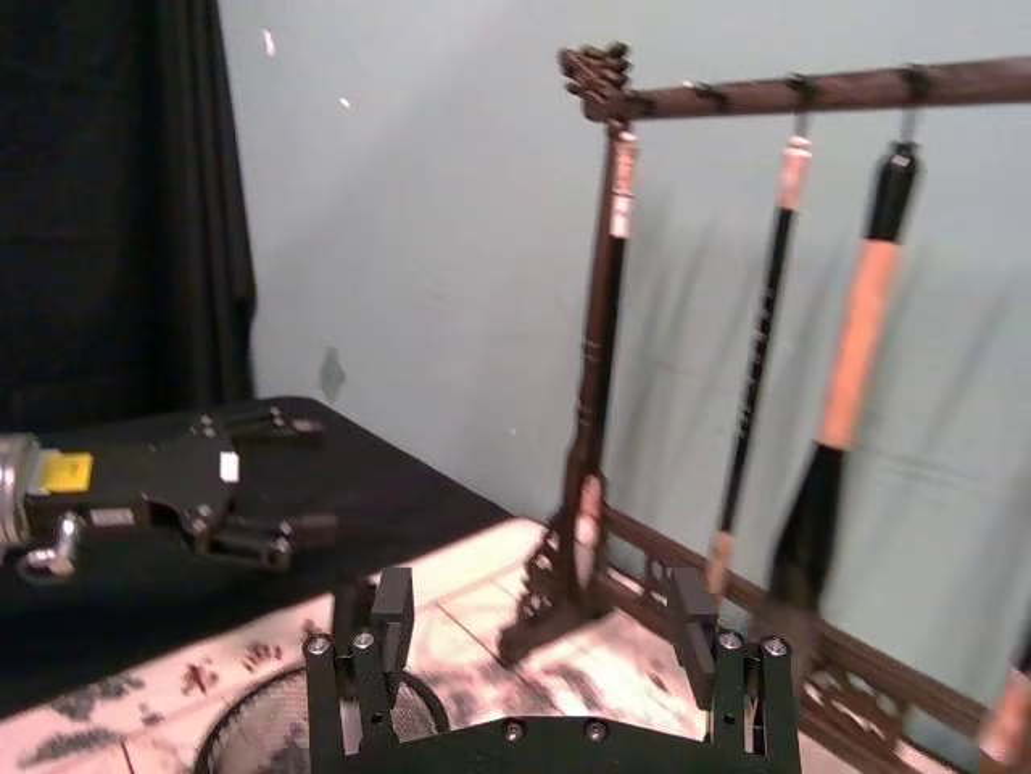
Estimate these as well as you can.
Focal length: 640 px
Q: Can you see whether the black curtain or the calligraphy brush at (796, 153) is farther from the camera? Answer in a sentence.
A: Ranking the black curtain and the calligraphy brush at (796, 153) by depth, the farther comes out as the black curtain.
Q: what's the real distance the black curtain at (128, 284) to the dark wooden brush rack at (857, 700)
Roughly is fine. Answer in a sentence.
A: distance from the black curtain at (128, 284) to the dark wooden brush rack at (857, 700) is roughly 37 in
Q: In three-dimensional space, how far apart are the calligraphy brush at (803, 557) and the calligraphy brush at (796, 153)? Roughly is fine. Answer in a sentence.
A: From the calligraphy brush at (803, 557) to the calligraphy brush at (796, 153) it is 6 in.
